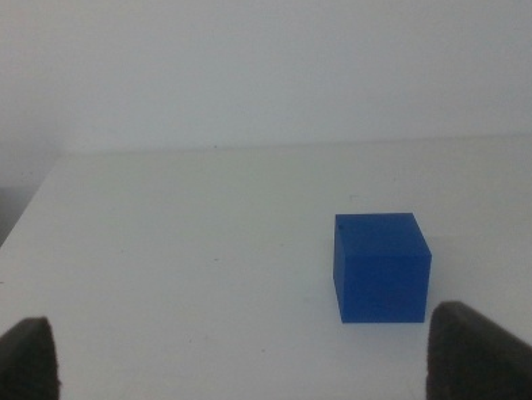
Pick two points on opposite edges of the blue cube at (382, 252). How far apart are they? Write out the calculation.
True size: about 6.8 cm
Edges: (382, 214), (382, 322)
Size in pixels = 322 - 214 = 108 px
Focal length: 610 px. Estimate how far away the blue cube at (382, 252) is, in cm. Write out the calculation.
Distance = focal length * true size / size in pixels = 610 * 6.8 / 108 = 38.4 cm
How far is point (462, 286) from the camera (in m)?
0.414
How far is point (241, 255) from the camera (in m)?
0.467
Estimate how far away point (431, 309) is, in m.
0.398
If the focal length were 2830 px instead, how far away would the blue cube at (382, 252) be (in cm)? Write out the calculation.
Distance = focal length * true size / size in pixels = 2830 * 6.8 / 108 = 178.2 cm
